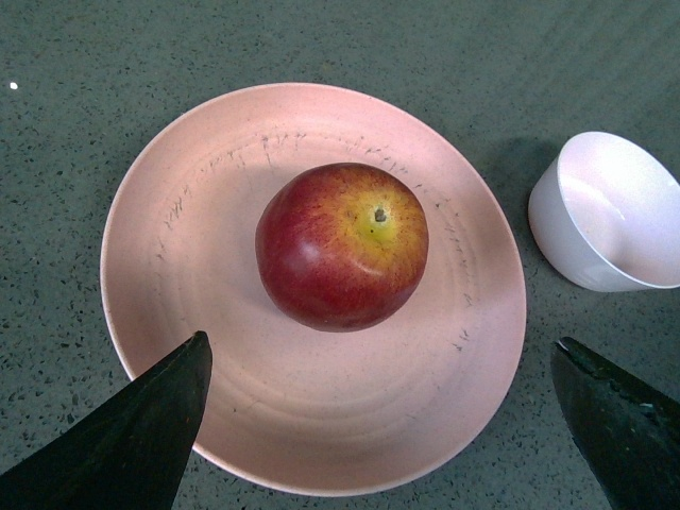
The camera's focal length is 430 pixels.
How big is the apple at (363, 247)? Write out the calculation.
Real span ≈ 7.7 cm
Edges: (256, 247), (427, 247)
Span in the image = 427 - 256 = 171 px
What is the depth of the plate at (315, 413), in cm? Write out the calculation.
Real span ≈ 21.6 cm
Edges: (170, 124), (459, 450)
Span in the image = sqrt((459 - 170)^2 + (450 - 124)^2) = 436 px
Depth = focal length * real span / span in the image = 430 * 21.6 / 436 = 21.3 cm
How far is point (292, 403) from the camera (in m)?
0.203
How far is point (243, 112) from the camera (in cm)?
24.8
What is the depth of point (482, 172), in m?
0.314
